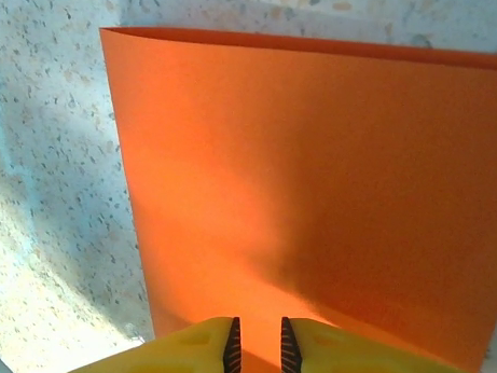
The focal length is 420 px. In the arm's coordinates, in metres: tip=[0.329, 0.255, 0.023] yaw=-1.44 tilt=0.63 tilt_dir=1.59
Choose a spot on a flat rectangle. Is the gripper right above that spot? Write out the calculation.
Flat rectangle: at (340, 187)
Spot straight below the gripper: (292, 305)
Gap right in the picture: about 0.011 m
Gap up in the picture: about 0.034 m
Picture right, in the arm's axes = (cos(yaw), sin(yaw)) = (cos(-1.44), sin(-1.44)) = (0.130, -0.991)
Picture up, in the arm's axes = (-sin(yaw), cos(yaw)) = (0.991, 0.130)
Move = gap right * picture right + gap up * picture up = 0.011 * (0.130, -0.991) + 0.034 * (0.991, 0.130) = (0.035, -0.006) m
Target = tip + move = (0.329, 0.255) + (0.035, -0.006) = (0.364, 0.249) m
Distance to move = sqrt(0.035^2 + (-0.006)^2) = 0.036 m
Lined up (within 0.02 m)? 0.036 >= 0.02, so no
